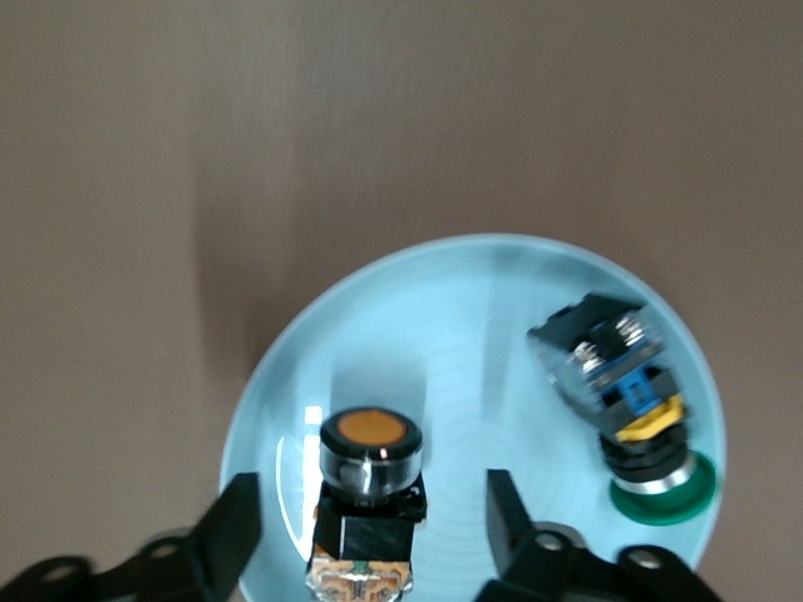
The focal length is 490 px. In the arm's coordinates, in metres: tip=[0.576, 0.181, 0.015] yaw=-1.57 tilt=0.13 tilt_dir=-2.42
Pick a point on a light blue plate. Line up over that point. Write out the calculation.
Light blue plate: pixel (419, 337)
Where the gripper would land: (375, 490)
Offset right in the image ≈ 0.018 m
Offset up in the image ≈ 0.048 m
Image right, in the arm's axes = (cos(yaw), sin(yaw)) = (cos(-1.57), sin(-1.57)) = (0.001, -1.000)
Image up, in the arm's axes = (-sin(yaw), cos(yaw)) = (1.000, 0.001)
Move = offset right × image right + offset up × image up = 0.018 × (0.001, -1.000) + 0.048 × (1.000, 0.001) = (0.048, -0.018) m
Target = tip + move = (0.576, 0.181) + (0.048, -0.018) = (0.624, 0.163) m
Distance to move = √(0.048² + (-0.018)²) = 0.051 m
Lined up before moving (within 0.02 m)? 0.051 ≥ 0.02, so no
